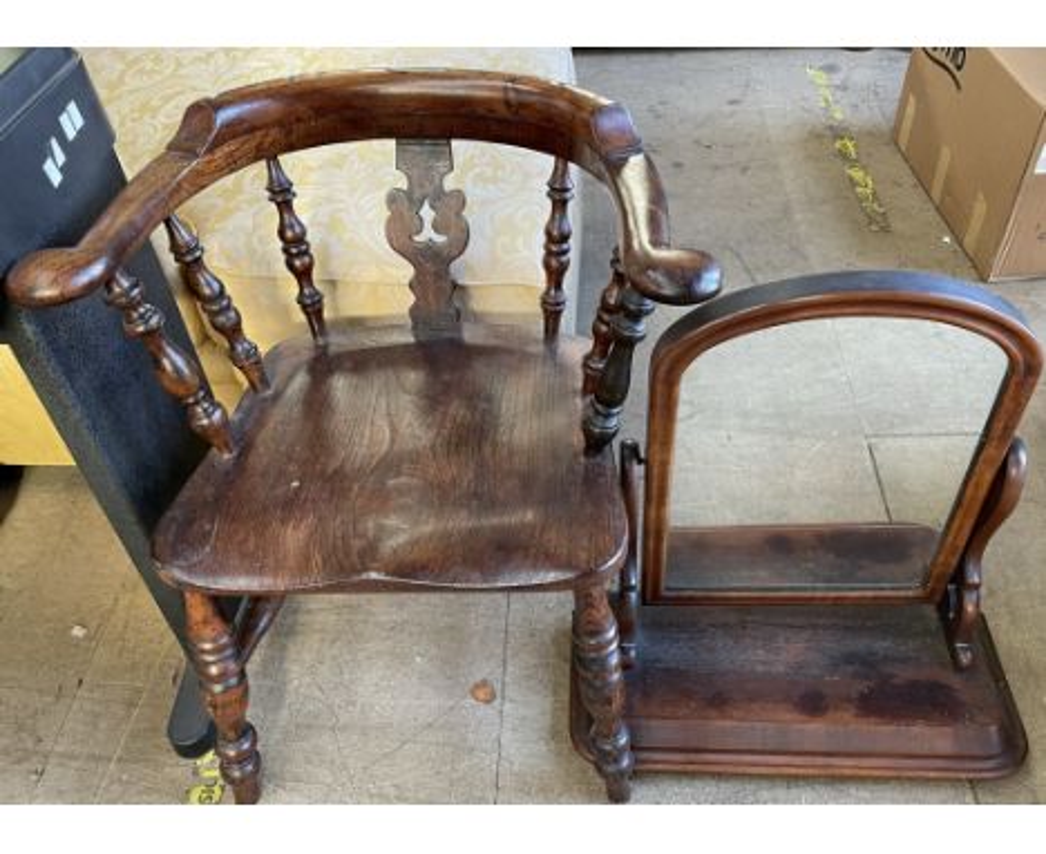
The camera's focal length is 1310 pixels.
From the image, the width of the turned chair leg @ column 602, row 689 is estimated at 0.05 meters.
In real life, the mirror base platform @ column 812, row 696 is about 0.53 meters long.
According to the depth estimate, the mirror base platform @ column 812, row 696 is 1.58 meters from the camera.
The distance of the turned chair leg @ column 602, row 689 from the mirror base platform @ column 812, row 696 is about 0.31 meters.
